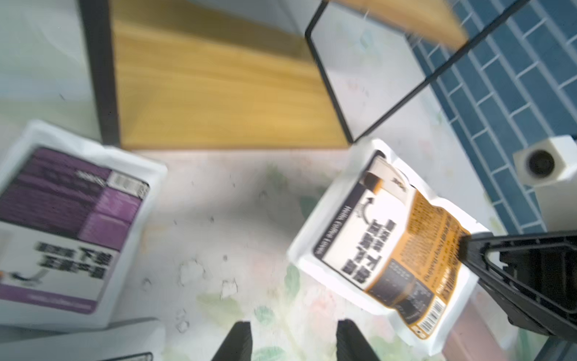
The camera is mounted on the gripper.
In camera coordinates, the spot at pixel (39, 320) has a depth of 0.149 m.
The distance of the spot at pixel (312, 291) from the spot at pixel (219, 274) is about 0.093 m.
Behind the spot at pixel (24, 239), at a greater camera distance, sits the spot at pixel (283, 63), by 0.180 m.
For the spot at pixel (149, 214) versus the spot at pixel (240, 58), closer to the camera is the spot at pixel (149, 214).
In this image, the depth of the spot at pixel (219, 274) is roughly 0.208 m.
